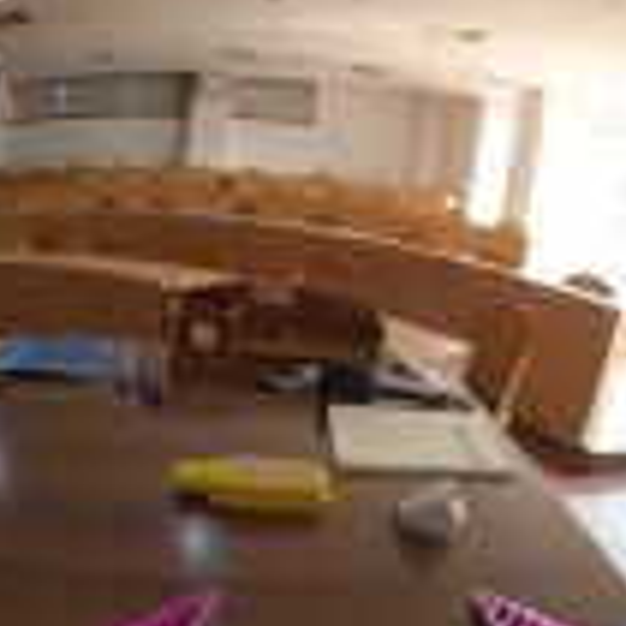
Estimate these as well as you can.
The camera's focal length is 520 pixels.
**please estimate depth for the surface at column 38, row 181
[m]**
5.727 meters

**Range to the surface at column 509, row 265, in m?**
3.435 meters

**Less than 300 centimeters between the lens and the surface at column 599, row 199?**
no

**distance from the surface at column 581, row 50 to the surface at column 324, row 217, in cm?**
241.0 centimeters

